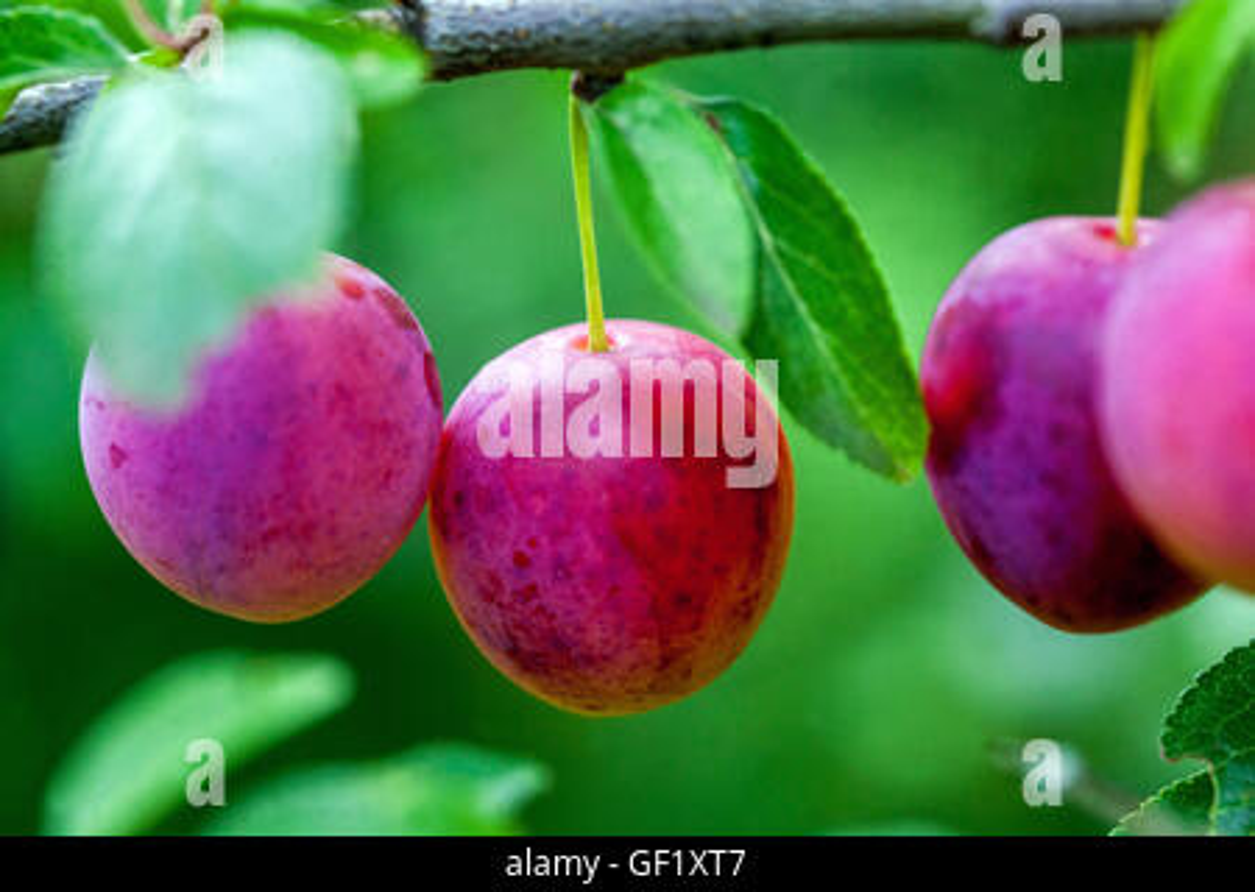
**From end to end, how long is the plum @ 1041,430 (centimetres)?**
Roughly 3.8 cm.

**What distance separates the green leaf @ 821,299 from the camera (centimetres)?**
Roughly 22.4 cm.

